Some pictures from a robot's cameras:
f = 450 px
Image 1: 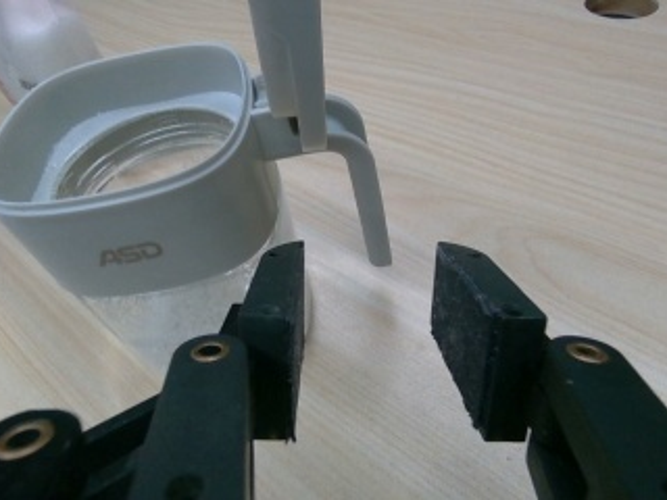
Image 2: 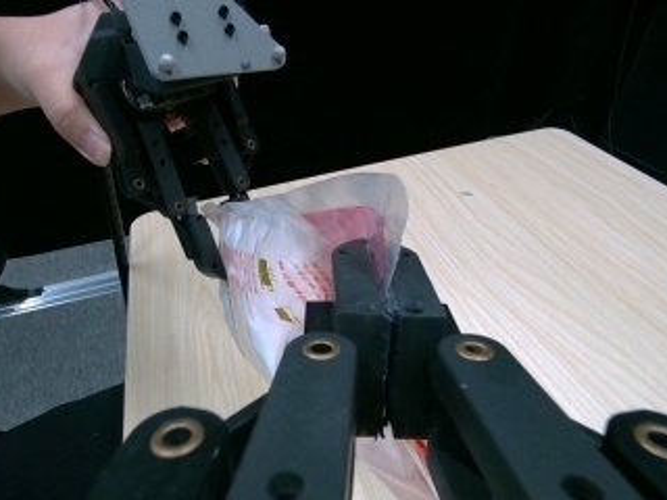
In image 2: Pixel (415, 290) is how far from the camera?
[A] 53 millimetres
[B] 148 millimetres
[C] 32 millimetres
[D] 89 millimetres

D

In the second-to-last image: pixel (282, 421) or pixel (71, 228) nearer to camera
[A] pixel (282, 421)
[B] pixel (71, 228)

A

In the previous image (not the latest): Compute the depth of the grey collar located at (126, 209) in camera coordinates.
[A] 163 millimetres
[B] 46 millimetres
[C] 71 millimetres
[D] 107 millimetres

D

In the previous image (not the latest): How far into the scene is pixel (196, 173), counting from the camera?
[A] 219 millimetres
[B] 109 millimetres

B

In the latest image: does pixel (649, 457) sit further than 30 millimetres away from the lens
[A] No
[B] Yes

B

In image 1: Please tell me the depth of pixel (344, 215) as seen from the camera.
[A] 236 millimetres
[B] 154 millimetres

A

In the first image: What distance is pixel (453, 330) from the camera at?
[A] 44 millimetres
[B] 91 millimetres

B

